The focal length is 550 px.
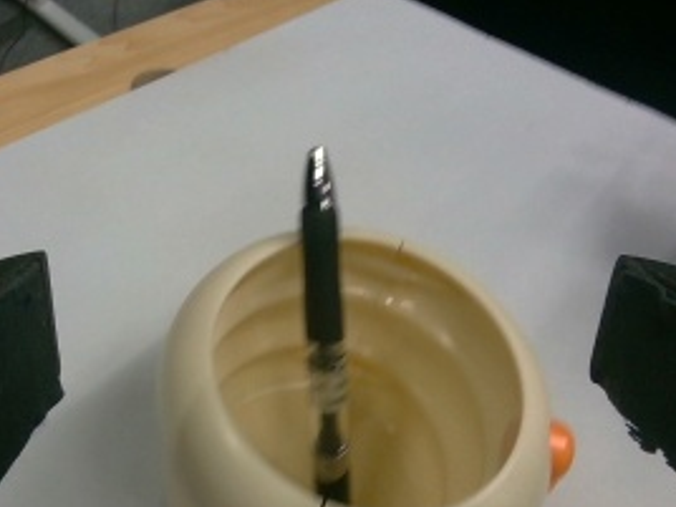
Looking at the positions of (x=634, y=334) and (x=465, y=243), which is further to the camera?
(x=465, y=243)

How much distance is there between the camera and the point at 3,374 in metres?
0.07

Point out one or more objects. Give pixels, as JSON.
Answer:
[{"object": "cup", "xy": [356, 455]}]

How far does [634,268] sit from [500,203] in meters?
0.28

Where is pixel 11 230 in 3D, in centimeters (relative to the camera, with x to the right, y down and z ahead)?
(-16.5, -1.2, 25.8)

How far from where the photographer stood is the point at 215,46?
0.45 metres

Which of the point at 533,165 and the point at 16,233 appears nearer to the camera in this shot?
the point at 16,233

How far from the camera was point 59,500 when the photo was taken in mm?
187

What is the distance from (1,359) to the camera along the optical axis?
67 millimetres

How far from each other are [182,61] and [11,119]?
141 mm

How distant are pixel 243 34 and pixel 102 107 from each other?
17.7 centimetres

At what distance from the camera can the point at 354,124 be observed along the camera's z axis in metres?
0.38

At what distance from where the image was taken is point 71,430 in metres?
0.20

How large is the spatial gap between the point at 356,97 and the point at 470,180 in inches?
4.11

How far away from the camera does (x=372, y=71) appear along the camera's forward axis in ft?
1.40

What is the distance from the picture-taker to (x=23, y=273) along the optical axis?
7.3 centimetres

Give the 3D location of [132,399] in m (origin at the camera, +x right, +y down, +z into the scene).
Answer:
(-0.085, 0.060, 0.217)

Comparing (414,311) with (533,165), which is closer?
(414,311)
